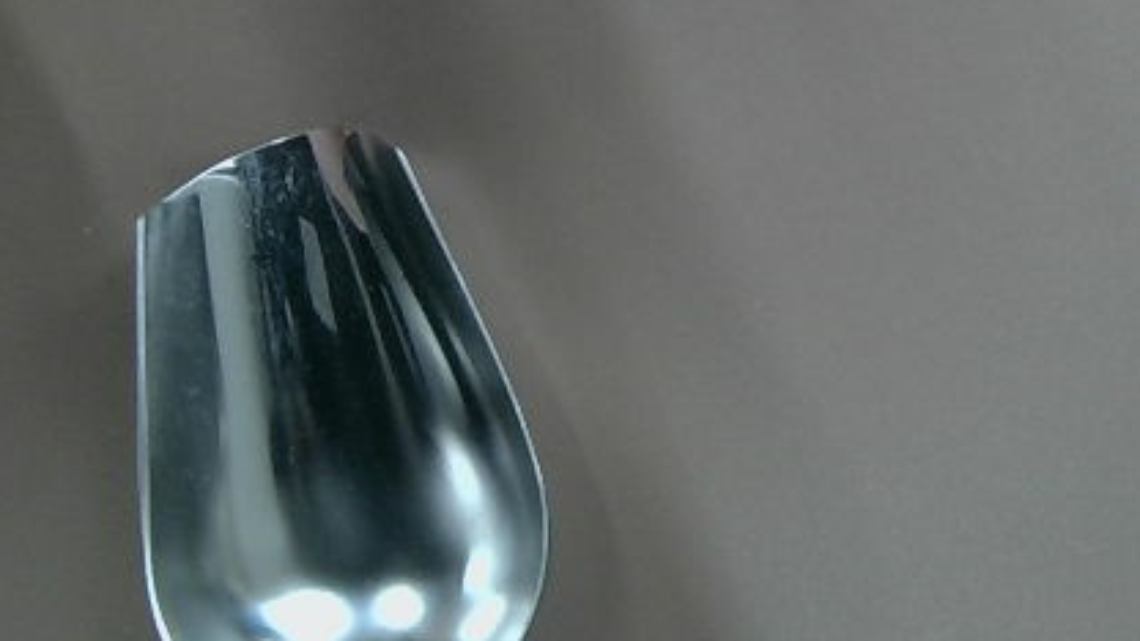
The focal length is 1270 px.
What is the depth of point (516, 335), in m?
0.327
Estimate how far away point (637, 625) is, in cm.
32.9
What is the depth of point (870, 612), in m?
0.325
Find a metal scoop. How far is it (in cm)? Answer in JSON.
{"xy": [346, 453], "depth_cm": 30.3}
